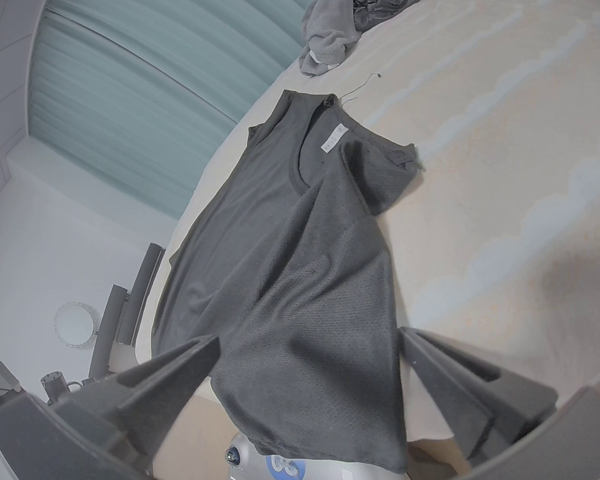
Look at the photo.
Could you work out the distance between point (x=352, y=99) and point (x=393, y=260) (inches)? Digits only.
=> 7.8
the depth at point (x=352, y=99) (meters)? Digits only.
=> 0.197
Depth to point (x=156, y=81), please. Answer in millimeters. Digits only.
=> 1124
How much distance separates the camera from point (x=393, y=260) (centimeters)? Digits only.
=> 9.5
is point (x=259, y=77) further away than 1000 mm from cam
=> yes
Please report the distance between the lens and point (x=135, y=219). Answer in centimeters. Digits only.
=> 206.9
